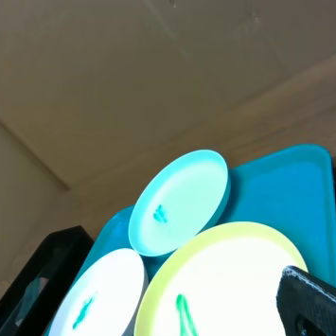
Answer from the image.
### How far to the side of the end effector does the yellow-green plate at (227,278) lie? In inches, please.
3.9in right

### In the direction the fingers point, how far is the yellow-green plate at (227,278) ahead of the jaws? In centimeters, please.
About 16.7cm

